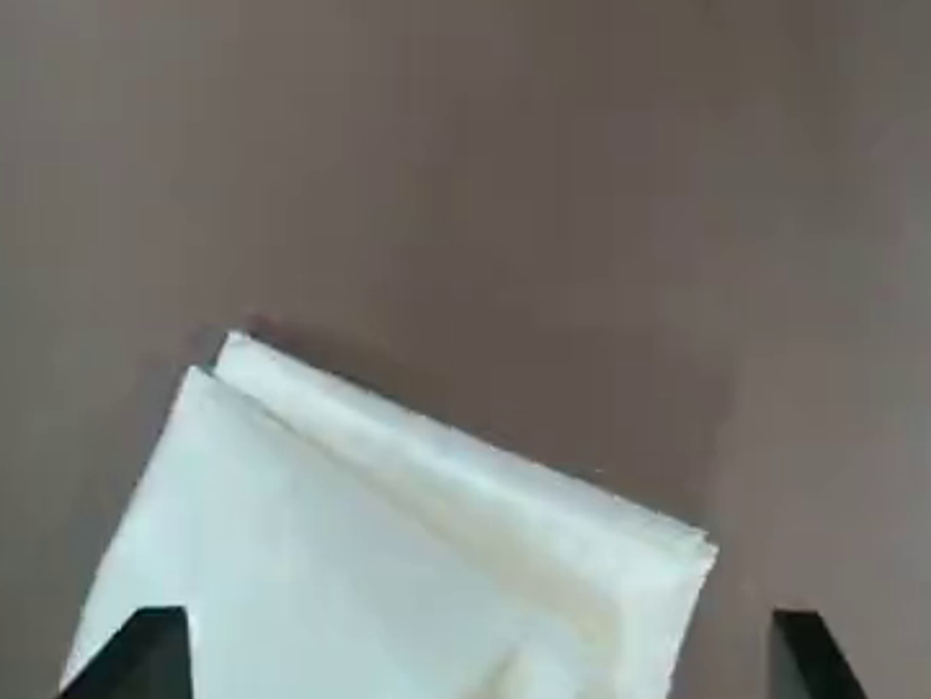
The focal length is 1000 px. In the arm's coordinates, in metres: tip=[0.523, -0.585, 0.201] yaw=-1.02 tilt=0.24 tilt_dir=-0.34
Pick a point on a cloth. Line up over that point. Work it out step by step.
Cloth: at (439, 628)
Spot straight below the gripper: (421, 464)
Offset right in the image: about 0.006 m
Offset up in the image: about -0.053 m
Image right, in the arm's axes = (cos(yaw), sin(yaw)) = (cos(-1.02), sin(-1.02)) = (0.523, -0.852)
Image up, in the arm's axes = (-sin(yaw), cos(yaw)) = (0.852, 0.523)
Move = offset right * image right + offset up * image up = 0.006 * (0.523, -0.852) + (-0.053) * (0.852, 0.523) = (-0.042, -0.033) m
New position = tip + move = (0.523, -0.585) + (-0.042, -0.033) = (0.481, -0.618) m
Distance to move = sqrt((-0.042)^2 + (-0.033)^2) = 0.053 m
Lined up to begin with (within 0.02 m)? 0.053 >= 0.02, so no
